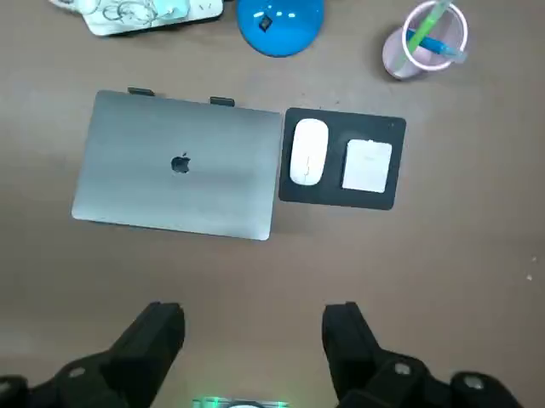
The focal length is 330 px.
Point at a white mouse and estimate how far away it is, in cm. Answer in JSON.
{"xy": [307, 151], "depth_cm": 55.2}
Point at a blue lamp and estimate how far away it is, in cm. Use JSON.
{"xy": [281, 18], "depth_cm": 53.0}
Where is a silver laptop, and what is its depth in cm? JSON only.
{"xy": [178, 174], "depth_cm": 51.6}
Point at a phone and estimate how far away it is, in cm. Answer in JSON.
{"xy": [366, 166], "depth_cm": 57.9}
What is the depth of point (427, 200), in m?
0.59
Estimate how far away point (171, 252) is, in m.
0.62
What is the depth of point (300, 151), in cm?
55.2
